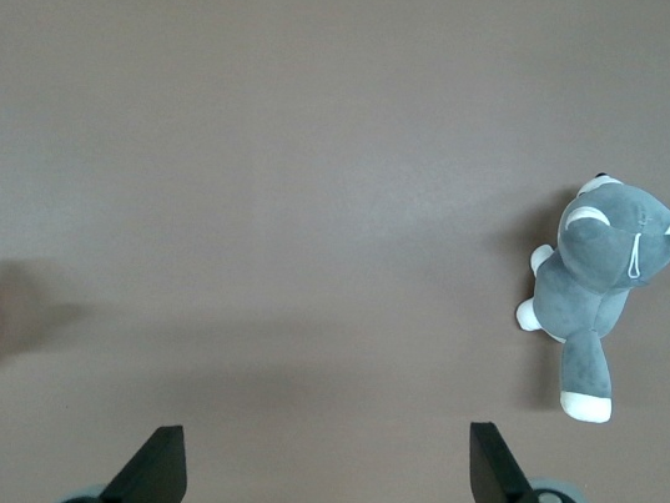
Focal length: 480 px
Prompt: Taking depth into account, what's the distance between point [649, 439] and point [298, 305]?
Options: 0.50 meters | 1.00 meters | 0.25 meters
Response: 0.50 meters

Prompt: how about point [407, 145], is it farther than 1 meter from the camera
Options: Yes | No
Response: No

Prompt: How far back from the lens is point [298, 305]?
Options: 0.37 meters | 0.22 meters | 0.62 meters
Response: 0.62 meters

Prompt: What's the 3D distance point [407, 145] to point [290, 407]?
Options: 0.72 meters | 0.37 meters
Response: 0.37 meters

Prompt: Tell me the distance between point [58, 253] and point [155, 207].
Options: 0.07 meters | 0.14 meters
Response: 0.14 meters

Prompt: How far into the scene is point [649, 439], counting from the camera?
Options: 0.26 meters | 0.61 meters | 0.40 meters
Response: 0.61 meters

